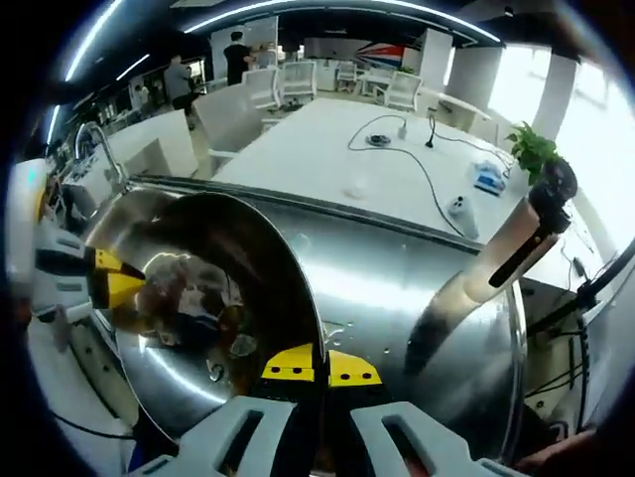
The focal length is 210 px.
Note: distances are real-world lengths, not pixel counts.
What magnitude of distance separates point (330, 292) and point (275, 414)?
9.22 inches

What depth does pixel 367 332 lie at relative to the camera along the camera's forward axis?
247mm

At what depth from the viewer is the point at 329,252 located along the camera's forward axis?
323 millimetres

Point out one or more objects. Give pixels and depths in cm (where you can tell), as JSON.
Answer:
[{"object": "white table", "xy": [337, 159], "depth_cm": 59.4}, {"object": "potted plant", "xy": [533, 149]}, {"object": "tall bottle", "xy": [521, 238]}]

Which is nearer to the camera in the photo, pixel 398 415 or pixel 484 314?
pixel 398 415

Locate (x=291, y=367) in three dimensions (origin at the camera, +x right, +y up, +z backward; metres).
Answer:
(-0.016, -0.054, -0.081)

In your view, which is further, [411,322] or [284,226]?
[284,226]

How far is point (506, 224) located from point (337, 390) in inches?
11.28

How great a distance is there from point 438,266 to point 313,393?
31.6cm

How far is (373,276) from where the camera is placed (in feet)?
0.984

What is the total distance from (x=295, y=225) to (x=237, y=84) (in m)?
1.339

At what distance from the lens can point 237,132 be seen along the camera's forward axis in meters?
1.098

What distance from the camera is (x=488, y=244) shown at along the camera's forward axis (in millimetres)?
245

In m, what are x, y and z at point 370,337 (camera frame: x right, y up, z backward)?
(0.055, -0.116, -0.243)

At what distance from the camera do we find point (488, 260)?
23.6cm

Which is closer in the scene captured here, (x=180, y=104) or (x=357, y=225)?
(x=357, y=225)

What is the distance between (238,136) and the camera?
3.660 ft

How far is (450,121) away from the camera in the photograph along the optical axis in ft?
10.395
